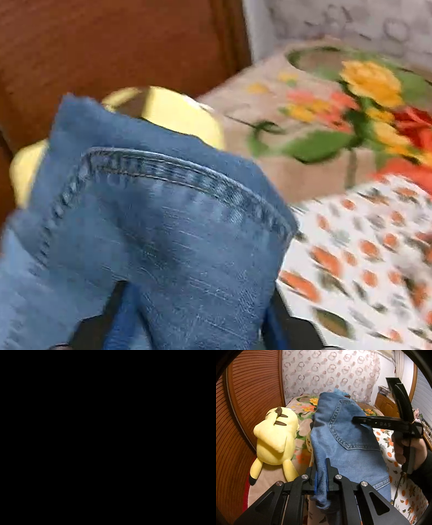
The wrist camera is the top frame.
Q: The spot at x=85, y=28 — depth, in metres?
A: The depth is 0.647 m.
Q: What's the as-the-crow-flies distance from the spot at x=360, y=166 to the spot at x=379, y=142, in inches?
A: Roughly 3.4 in in a straight line.
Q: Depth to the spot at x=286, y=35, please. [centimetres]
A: That's 159.2 cm.
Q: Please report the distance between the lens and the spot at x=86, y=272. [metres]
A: I'd say 0.117 m.
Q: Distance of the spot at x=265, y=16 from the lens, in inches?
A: About 62.9 in from the camera.
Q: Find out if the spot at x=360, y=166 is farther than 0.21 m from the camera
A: Yes
